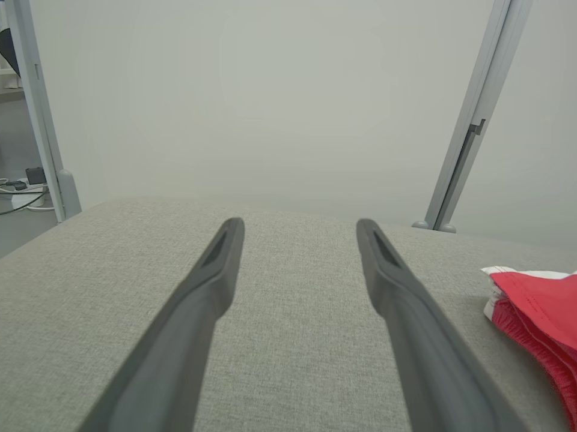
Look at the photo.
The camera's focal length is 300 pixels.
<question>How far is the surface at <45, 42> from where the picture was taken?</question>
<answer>27.7 in.</answer>
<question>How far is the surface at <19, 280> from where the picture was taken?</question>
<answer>11.8 in.</answer>
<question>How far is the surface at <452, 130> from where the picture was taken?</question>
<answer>24.7 in.</answer>
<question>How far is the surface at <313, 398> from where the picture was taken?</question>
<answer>8.0 in.</answer>
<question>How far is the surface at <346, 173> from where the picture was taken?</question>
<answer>28.3 in.</answer>
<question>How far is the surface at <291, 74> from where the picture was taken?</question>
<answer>25.0 in.</answer>
